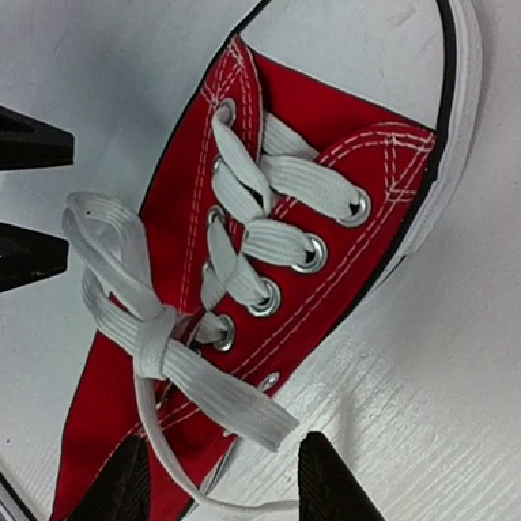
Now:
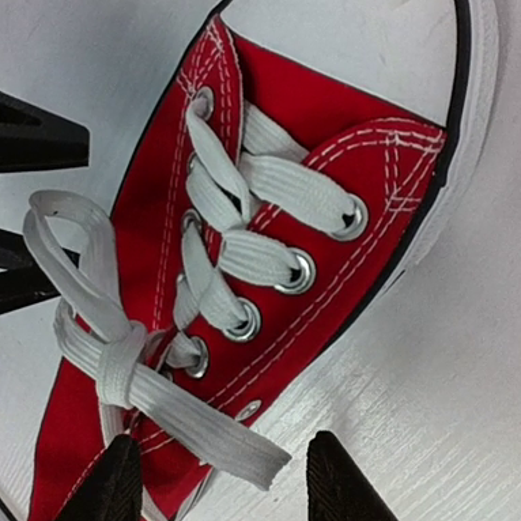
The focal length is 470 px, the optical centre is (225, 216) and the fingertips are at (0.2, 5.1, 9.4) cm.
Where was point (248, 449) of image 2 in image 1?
[269, 420]
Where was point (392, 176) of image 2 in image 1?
[390, 171]
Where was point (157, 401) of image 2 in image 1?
[186, 374]
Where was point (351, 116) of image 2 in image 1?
[355, 121]
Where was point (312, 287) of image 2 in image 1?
[324, 267]
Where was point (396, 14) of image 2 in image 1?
[393, 34]
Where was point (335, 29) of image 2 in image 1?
[341, 47]
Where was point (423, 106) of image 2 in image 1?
[416, 112]
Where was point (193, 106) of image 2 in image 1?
[218, 115]
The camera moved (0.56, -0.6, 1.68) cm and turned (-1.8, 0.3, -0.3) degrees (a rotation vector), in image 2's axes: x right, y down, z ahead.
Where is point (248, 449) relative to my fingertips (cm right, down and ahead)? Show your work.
Same point in image 1: (269, 420)
Lens distortion: too large to triangulate
Estimated depth ≈ 9.2 cm
Right of the camera ≈ 0.5 cm
Down from the camera ≈ 5.0 cm
Offset = (right, down, depth) - fingertips = (0.5, 5.0, 9.2) - (0.2, 5.1, 9.4) = (0.3, -0.1, -0.2) cm
Would closing now pinch that exact spot? yes
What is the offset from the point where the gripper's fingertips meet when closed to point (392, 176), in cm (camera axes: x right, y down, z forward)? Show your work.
Same point in image 1: (390, 171)
Lens distortion: small
Corrected for the turn = (390, 171) rotated by (1.8, -0.3, 0.3) degrees = (388, 157)
Shift in y = 157 - 176 = -19 px
Pixels from centre = 157 - 216 = -59 px
Depth = (focal length * move down - pixels from centre * move ahead) / shift = (470 * (-0.6) - (-59) * 1.68) / (-19) = (-282 - (-99.12)) / (-19) = -182.88 / (-19) = 9.6 cm
Right of the camera ≈ 3.6 cm
Down from the camera ≈ -0.9 cm
Offset = (right, down, depth) - fingertips = (3.6, -0.9, 9.6) - (0.2, 5.1, 9.4) = (3.4, -6.0, 0.2) cm
Would closing now pinch that exact spot? no
